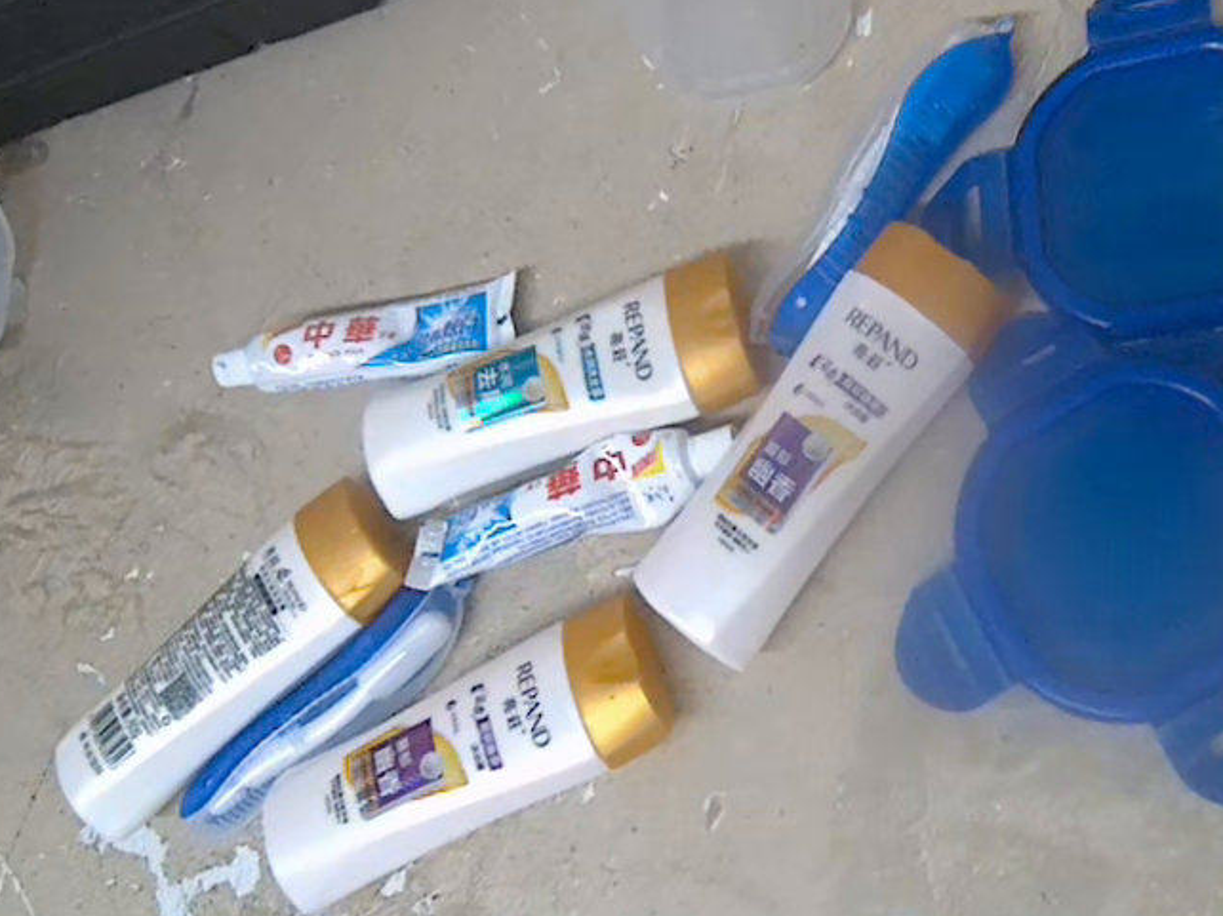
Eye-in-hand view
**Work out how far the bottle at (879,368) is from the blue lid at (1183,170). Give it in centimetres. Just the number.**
9.6

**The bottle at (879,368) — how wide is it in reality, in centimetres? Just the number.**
3.6

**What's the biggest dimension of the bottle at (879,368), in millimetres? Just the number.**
118

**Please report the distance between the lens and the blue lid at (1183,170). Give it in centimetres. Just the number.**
34.5

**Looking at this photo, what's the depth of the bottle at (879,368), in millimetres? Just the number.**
338

